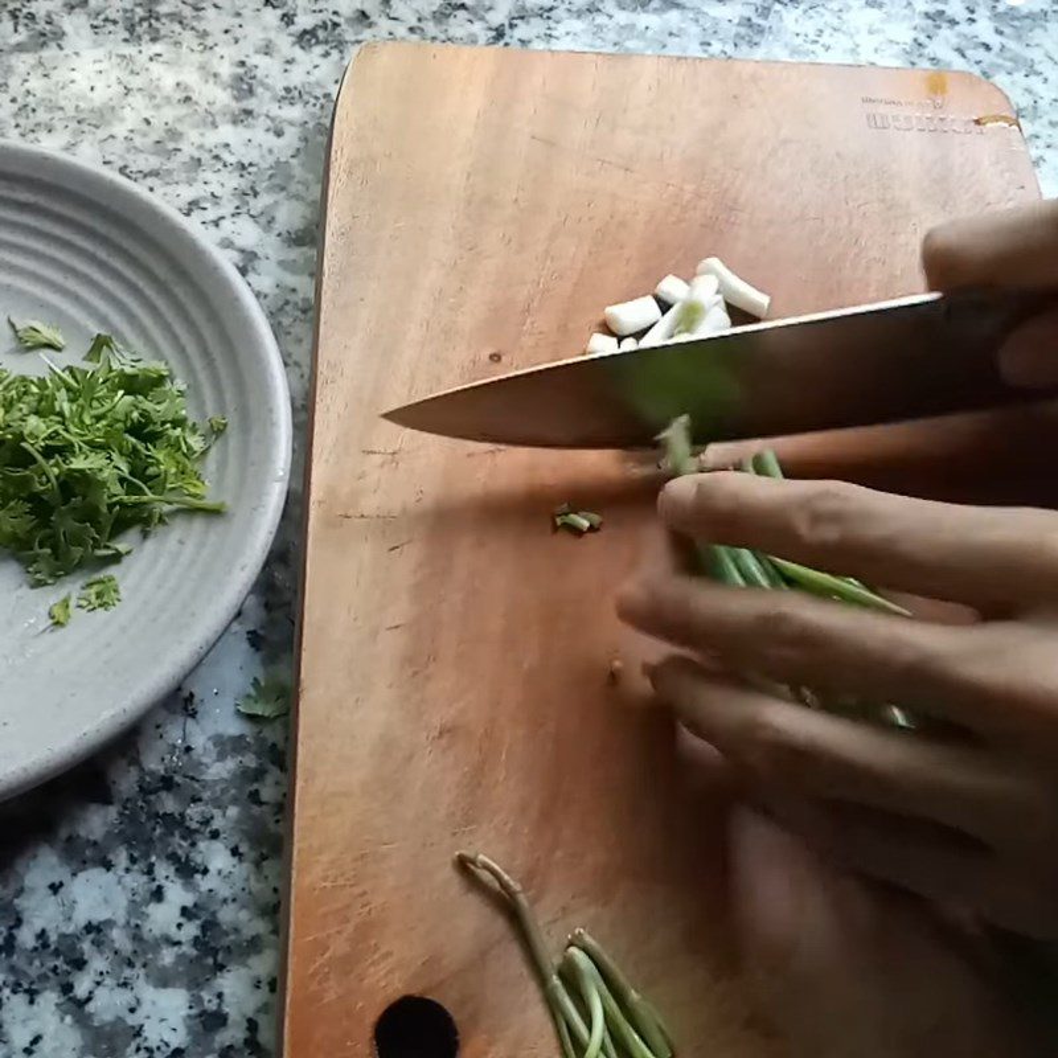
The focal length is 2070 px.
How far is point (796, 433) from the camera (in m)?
0.720
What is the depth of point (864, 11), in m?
0.920
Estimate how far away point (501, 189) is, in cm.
76.8
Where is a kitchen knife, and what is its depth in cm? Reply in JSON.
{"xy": [755, 376], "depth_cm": 68.6}
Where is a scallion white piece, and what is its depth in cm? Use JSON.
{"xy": [735, 288], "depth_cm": 74.4}
